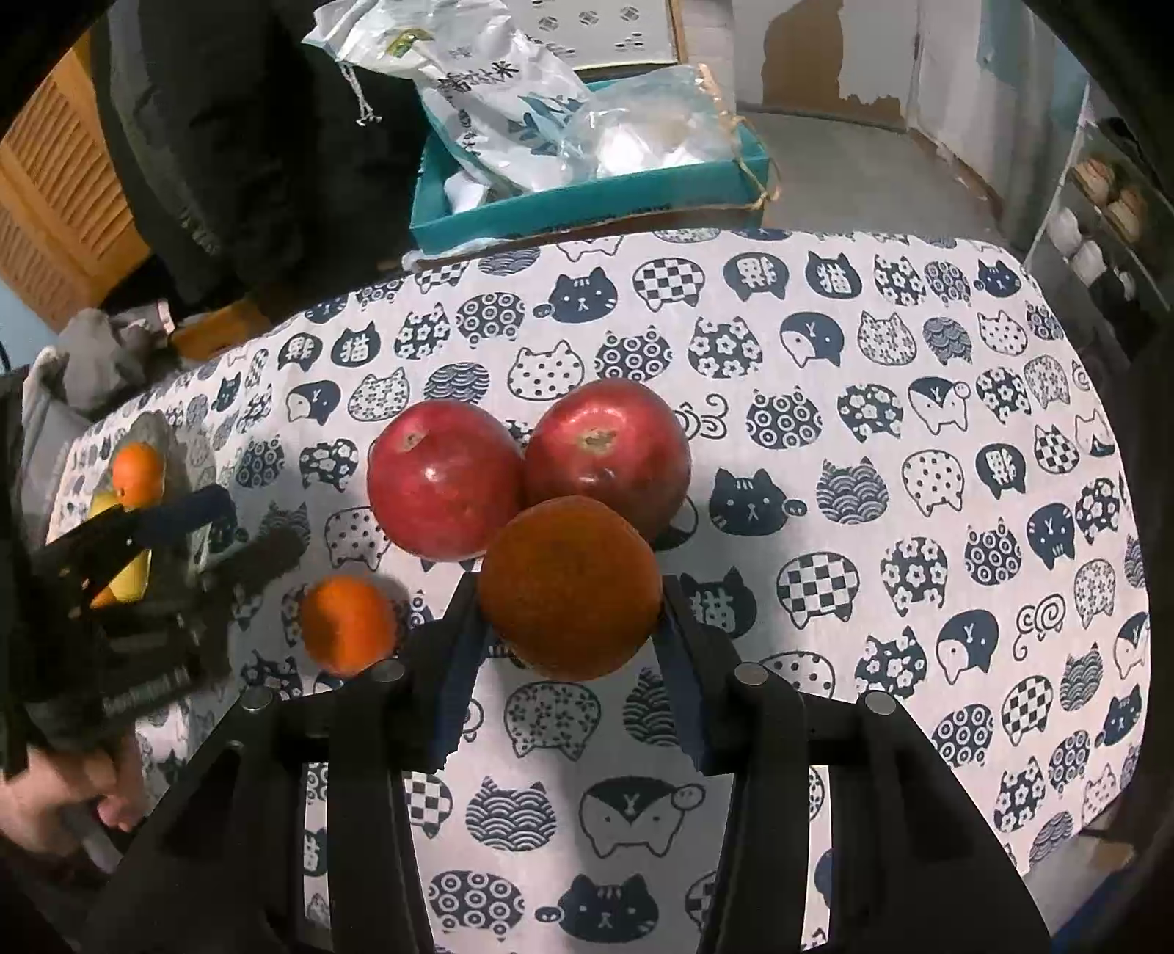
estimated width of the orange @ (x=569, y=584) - 40 millimeters.
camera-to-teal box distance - 340 millimeters.
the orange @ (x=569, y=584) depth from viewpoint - 94 millimeters.
